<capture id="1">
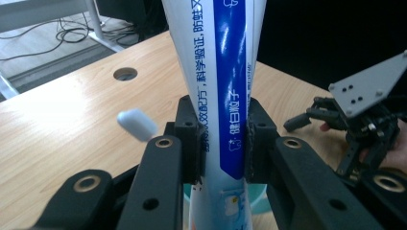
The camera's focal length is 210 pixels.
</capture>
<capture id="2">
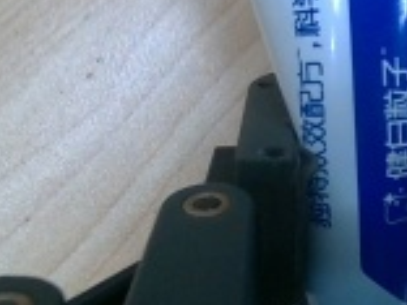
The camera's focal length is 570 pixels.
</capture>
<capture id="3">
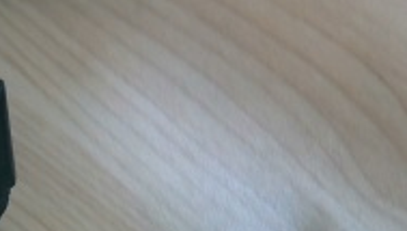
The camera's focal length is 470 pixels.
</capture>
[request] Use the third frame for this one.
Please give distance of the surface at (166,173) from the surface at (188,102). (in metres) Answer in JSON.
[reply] {"answer_m": 0.024}
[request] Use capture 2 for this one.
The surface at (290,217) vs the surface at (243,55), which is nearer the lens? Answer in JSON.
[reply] {"answer": "surface at (290,217)"}
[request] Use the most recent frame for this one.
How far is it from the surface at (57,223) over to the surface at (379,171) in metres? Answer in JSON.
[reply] {"answer_m": 0.097}
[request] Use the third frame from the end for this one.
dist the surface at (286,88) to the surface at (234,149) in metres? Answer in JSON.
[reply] {"answer_m": 0.406}
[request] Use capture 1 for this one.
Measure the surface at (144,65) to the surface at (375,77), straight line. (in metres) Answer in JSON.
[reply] {"answer_m": 0.404}
